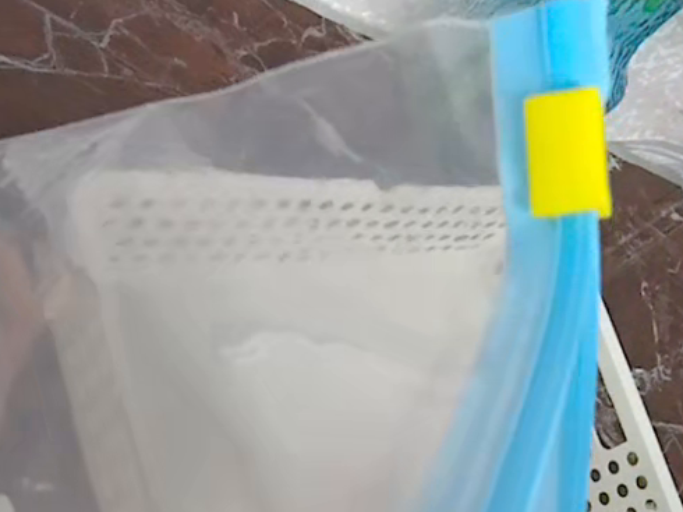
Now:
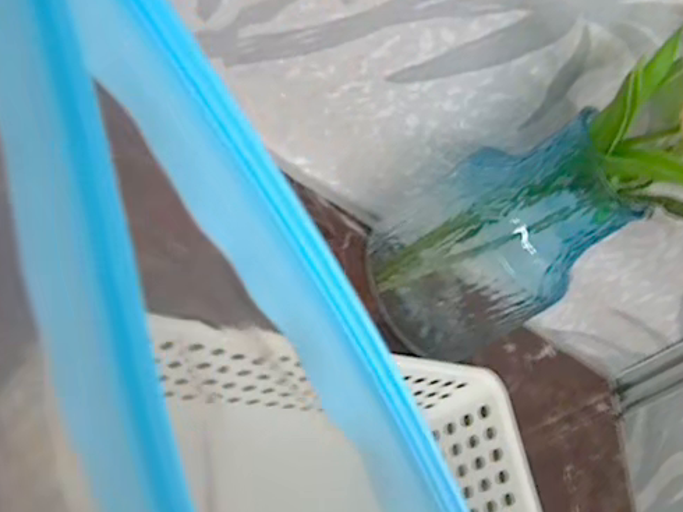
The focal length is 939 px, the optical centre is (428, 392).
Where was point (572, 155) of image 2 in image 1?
out of view
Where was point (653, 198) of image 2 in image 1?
out of view
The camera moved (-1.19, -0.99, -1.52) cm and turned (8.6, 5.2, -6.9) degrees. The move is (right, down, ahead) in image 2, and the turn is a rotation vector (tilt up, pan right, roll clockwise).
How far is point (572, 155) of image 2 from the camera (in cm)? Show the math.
Match in image 1: out of view, so can't triangulate
Depth by eye ≈ 64.1 cm
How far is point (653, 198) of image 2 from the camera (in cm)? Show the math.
Match in image 1: out of view, so can't triangulate
Depth by eye ≈ 66.2 cm
